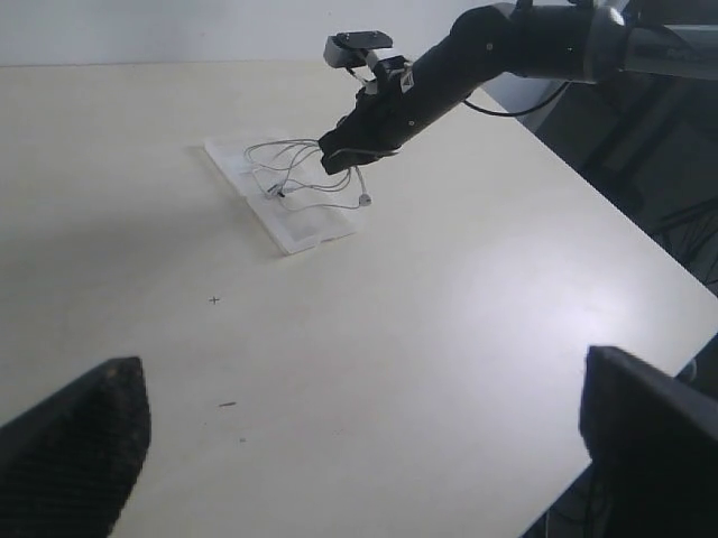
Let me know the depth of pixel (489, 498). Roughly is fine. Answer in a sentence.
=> From the look of it, pixel (489, 498) is 481 mm from the camera.
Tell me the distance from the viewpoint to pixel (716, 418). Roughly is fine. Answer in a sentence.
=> In camera coordinates, pixel (716, 418) has a depth of 87 mm.
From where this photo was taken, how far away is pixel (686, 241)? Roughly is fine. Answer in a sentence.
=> Seen from the camera, pixel (686, 241) lies at a depth of 2124 mm.
